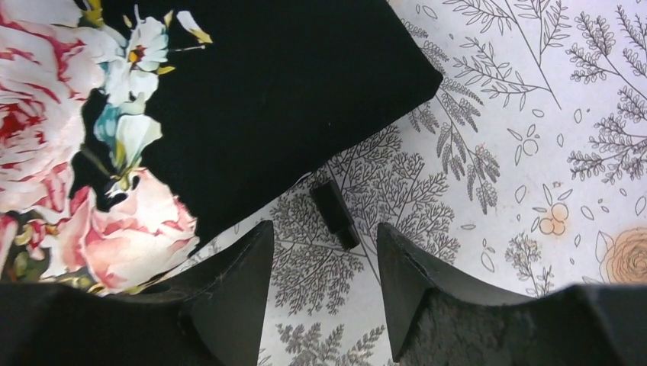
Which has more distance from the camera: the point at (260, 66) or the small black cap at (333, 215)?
the small black cap at (333, 215)
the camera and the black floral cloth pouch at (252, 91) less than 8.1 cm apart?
no
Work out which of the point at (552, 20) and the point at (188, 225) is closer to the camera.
the point at (188, 225)
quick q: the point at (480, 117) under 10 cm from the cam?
no
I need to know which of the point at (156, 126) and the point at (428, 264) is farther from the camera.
the point at (156, 126)
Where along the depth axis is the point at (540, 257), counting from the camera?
16.9 cm
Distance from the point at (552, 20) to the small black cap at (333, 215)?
14.8 cm
